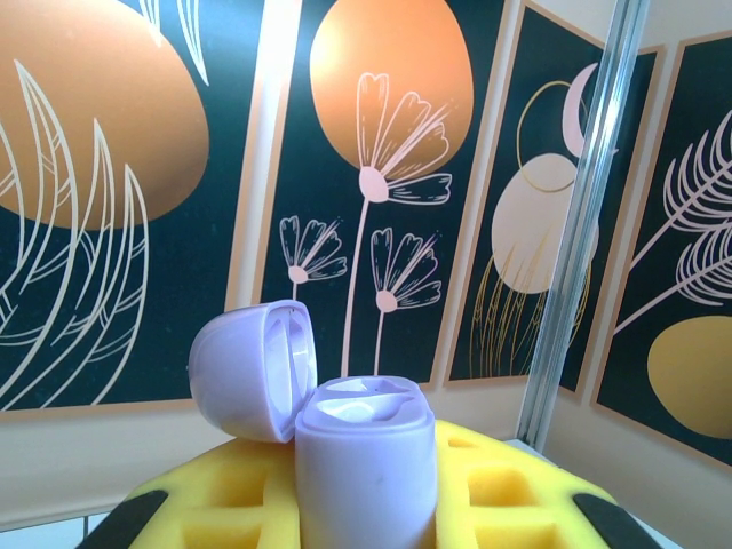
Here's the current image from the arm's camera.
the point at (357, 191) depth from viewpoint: 61.1 cm
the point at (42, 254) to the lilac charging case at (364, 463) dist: 50.7 cm
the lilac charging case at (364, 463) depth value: 6.0 cm
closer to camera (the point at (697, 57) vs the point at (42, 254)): the point at (42, 254)
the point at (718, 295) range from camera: 66.0 cm
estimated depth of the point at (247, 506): 7.4 cm
